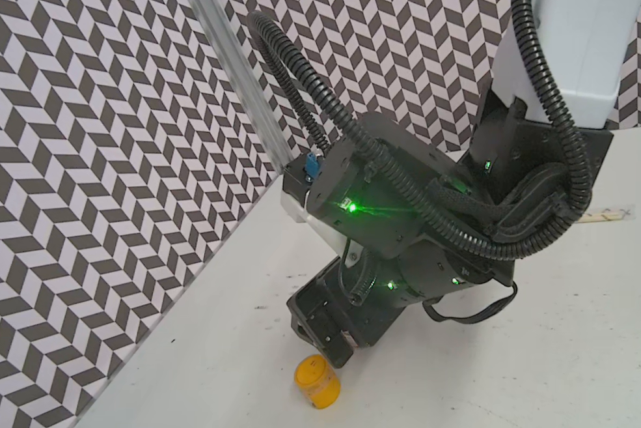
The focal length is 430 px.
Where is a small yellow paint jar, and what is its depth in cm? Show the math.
Pixel: (315, 376)
Opposite edges: (302, 360), (332, 403)
Apparent span = sqrt((332 - 302)^2 + (403 - 360)^2) = 52 px
True span: about 4.5 cm
Distance from the camera = focal length * true span / apparent span = 430 * 4.5 / 52 = 37.2 cm
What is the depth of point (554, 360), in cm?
36.3
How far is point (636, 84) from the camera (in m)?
0.593
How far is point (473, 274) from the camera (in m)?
0.283
